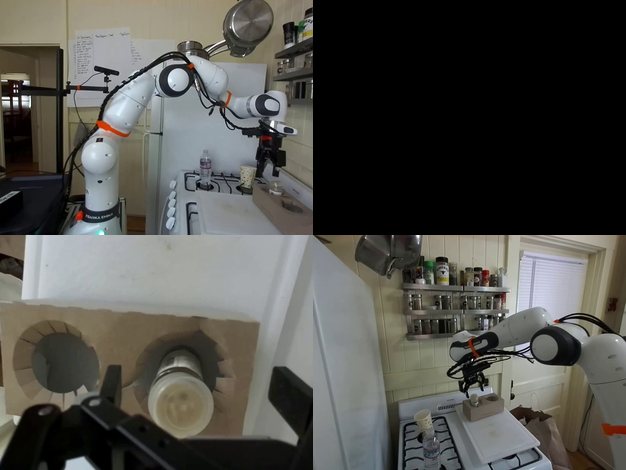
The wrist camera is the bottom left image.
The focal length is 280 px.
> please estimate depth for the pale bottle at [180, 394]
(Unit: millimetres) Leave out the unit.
194
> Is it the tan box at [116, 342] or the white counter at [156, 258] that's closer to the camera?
tan box
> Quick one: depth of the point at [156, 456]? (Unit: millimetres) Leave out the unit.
80
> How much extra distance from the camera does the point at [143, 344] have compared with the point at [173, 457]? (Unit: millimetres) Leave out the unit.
148
